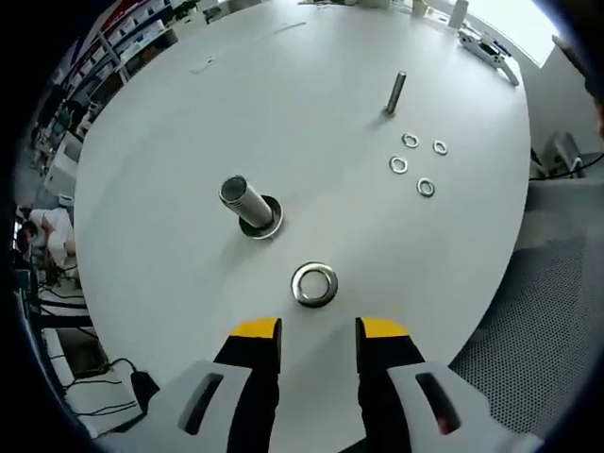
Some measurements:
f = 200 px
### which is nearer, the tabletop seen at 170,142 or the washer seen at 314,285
the washer

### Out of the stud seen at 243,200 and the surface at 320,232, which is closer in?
the stud seen at 243,200

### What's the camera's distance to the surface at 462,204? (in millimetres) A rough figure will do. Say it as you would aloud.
one hundred sixty-seven millimetres

